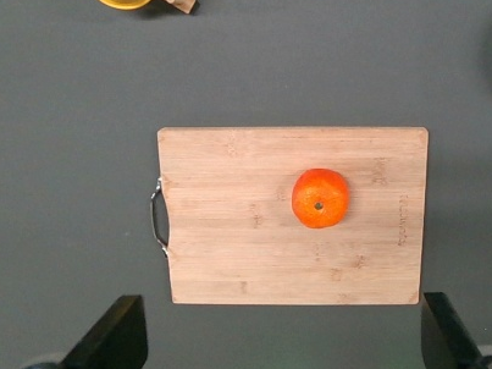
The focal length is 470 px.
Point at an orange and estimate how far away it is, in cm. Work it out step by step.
Position in the image: (320, 192)
Edges: (320, 169), (320, 227)
Apparent size = 227 - 169 = 58 px
Physical size ~ 6.9 cm
Depth = focal length * physical size / apparent size = 470 * 6.9 / 58 = 55.9 cm
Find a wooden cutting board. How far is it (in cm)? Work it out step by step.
Position in the image: (239, 247)
Edges: (169, 215), (423, 215)
Apparent size = 423 - 169 = 254 px
Physical size ~ 32.3 cm
Depth = focal length * physical size / apparent size = 470 * 32.3 / 254 = 59.8 cm
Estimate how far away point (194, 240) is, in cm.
61.2
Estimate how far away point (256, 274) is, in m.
0.622
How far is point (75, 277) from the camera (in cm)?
63.5
